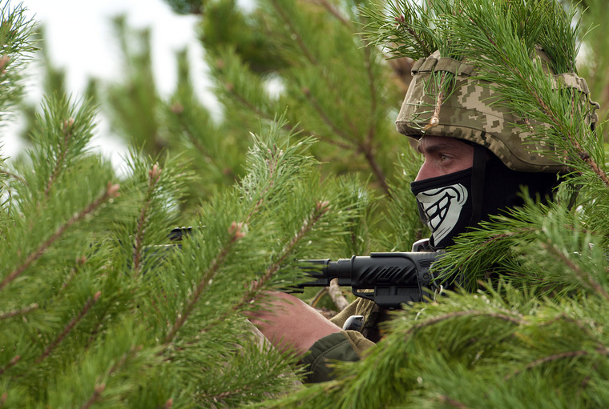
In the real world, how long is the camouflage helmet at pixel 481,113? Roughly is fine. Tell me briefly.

The object referred to as the camouflage helmet at pixel 481,113 is roughly 0.3 m long.

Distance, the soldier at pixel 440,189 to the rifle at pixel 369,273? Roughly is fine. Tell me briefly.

Going straight from the soldier at pixel 440,189 to the rifle at pixel 369,273 covers 0.2 m.

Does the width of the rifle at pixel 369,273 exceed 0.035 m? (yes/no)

Yes

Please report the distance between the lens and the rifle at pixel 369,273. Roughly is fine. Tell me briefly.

The rifle at pixel 369,273 lies at roughly 1.3 m from the camera.

